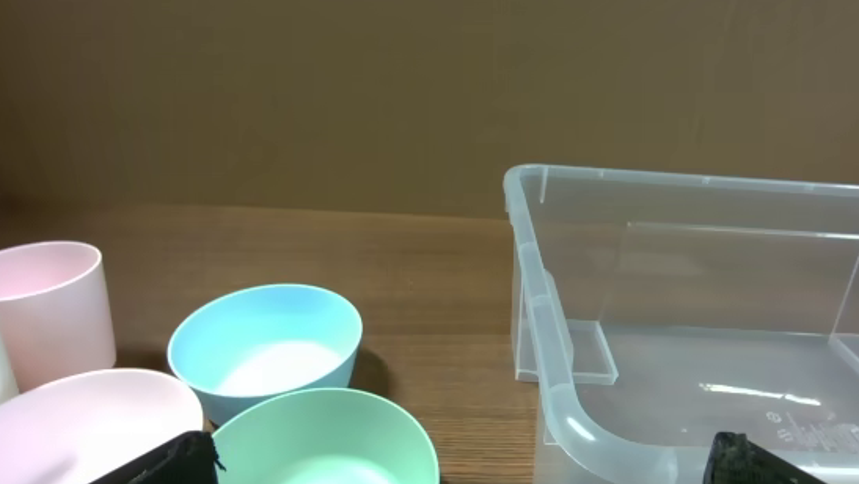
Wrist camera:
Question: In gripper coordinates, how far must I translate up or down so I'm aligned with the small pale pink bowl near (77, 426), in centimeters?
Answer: The gripper's vertical error to the small pale pink bowl near (77, 426), expressed in its own frame, is 13.1 centimeters down.

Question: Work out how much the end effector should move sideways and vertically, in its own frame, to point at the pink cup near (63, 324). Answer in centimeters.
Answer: Aligning the claw with the pink cup near (63, 324) in the end effector's frame takes 24.3 centimeters left and 8.9 centimeters down.

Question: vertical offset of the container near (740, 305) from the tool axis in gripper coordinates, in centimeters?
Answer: For the arm to point straight at the container near (740, 305), its up/down shift in the gripper frame is 13.4 centimeters down.

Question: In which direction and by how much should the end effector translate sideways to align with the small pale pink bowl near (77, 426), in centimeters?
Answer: Laterally, the small pale pink bowl near (77, 426) lies away from the gripper tips by 22.0 centimeters left.

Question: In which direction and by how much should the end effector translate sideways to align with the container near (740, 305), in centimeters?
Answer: Laterally, the container near (740, 305) lies away from the gripper tips by 22.8 centimeters right.

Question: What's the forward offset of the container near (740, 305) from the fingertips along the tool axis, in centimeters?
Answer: The gripper's remaining advance to be level with the container near (740, 305) is 29.6 centimeters.

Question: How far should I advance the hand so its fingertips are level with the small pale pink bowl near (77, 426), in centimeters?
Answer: The fingertips would draw level with the small pale pink bowl near (77, 426) after a forward move of 14.9 centimeters.

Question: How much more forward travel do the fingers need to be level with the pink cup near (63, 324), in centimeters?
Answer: The forward offset of the pink cup near (63, 324) from the gripper's fingertips along the tool axis is 19.0 centimeters.

